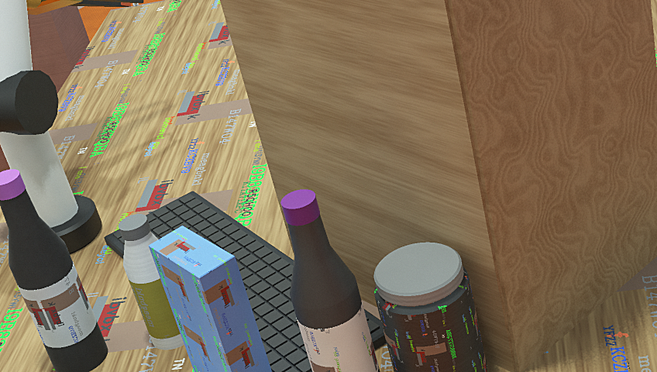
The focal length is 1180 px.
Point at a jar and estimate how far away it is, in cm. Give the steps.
Pixel: (428, 311)
Endpoints: (381, 321), (474, 302)
Size in the image = √((474 - 381)² + (321 - 302)²) = 95 px
Physical size ≈ 8.4 cm
Depth = focal length · physical size / size in the image = 1180 · 8.4 / 95 = 104.3 cm
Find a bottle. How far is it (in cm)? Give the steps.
Pixel: (325, 294)
Endpoints: (290, 293), (354, 276)
Size in the image = √((354 - 290)² + (293 - 276)²) = 66 px
Physical size ≈ 5.8 cm
Depth = focal length · physical size / size in the image = 1180 · 5.8 / 66 = 103.7 cm
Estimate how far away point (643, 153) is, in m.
1.13
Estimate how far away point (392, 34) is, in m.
0.98
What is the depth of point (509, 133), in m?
0.99
